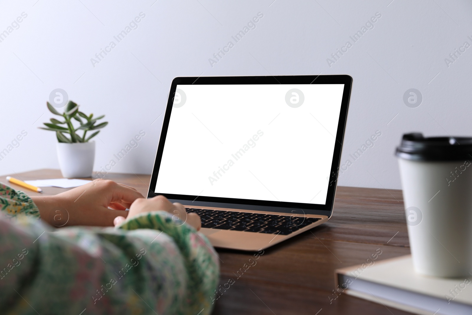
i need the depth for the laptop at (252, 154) around 87.5cm
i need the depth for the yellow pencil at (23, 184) around 105.3cm
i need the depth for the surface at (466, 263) around 58.5cm
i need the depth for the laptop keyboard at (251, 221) around 78.7cm
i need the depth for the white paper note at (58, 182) around 111.7cm
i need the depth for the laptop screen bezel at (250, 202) around 85.7cm
